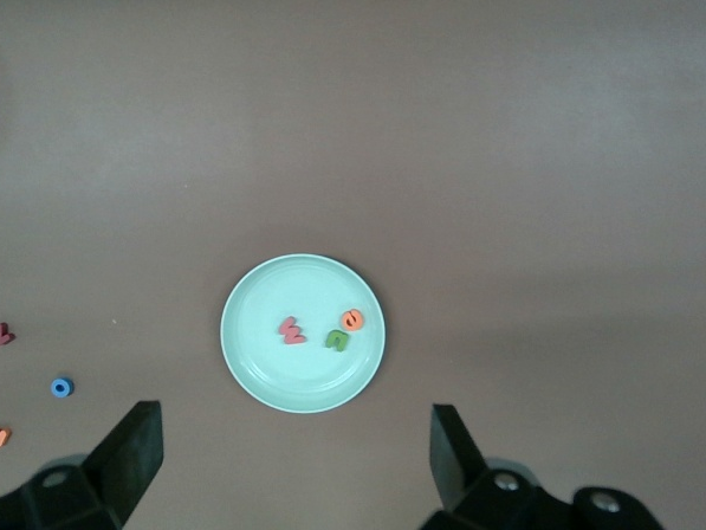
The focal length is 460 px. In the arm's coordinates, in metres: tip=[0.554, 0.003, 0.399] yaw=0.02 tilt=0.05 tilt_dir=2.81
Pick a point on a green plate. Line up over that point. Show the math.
Green plate: pixel (260, 370)
Spot straight below the gripper: (333, 266)
Gap right in the picture ~ -0.095 m
Gap up in the picture ~ -0.133 m
Picture right, in the arm's axes = (cos(yaw), sin(yaw)) = (cos(0.02), sin(0.02)) = (1.000, 0.020)
Picture up, in the arm's axes = (-sin(yaw), cos(yaw)) = (-0.020, 1.000)
Move = gap right * picture right + gap up * picture up = -0.095 * (1.000, 0.020) + (-0.133) * (-0.020, 1.000) = (-0.092, -0.135) m
New position = tip + move = (0.554, 0.003) + (-0.092, -0.135) = (0.462, -0.132) m
Length of the move = sqrt((-0.092)**2 + (-0.135)**2) = 0.163 m
Already lined up (within 0.02 m)? 0.163 >= 0.02, so no
